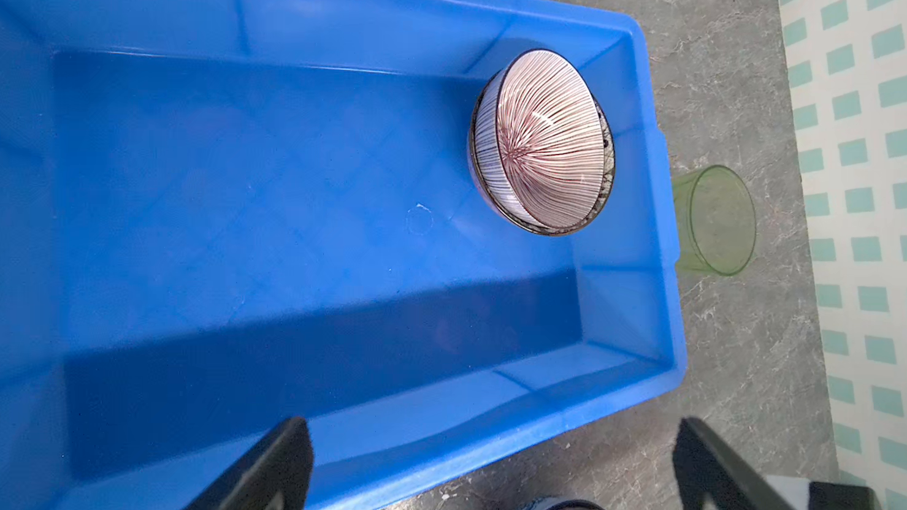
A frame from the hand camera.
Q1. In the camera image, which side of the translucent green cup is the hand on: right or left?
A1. left

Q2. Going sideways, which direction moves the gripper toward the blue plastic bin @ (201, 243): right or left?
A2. left

